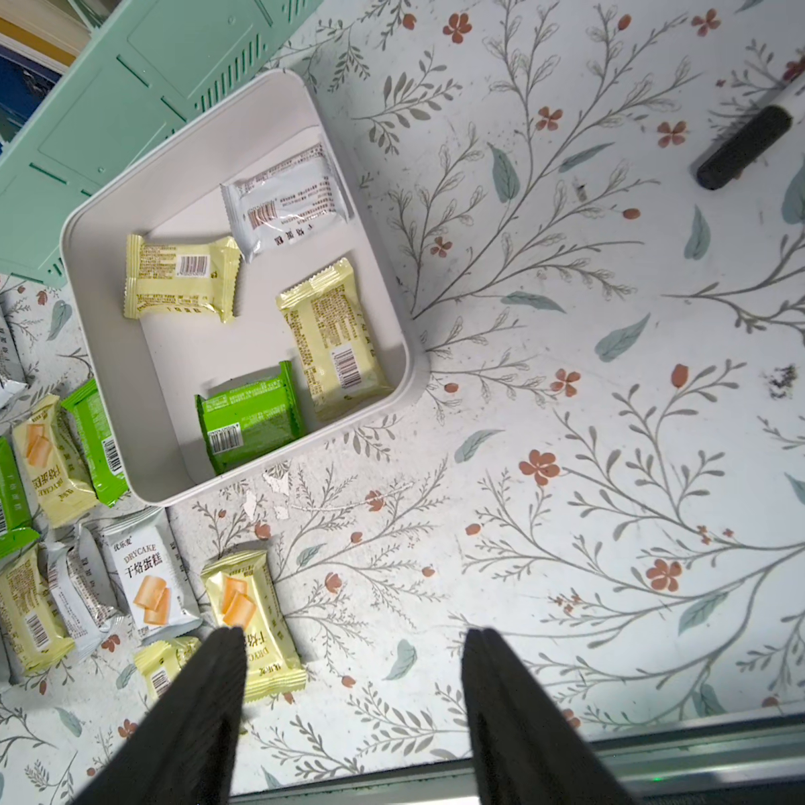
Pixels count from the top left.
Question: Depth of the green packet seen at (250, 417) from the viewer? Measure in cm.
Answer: around 29.0 centimetres

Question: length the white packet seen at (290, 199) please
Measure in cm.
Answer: around 7.9 centimetres

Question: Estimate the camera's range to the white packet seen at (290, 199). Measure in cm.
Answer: around 28.6 centimetres

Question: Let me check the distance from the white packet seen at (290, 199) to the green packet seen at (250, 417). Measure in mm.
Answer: around 132 millimetres

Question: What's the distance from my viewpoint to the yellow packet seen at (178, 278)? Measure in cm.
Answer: around 30.8 centimetres

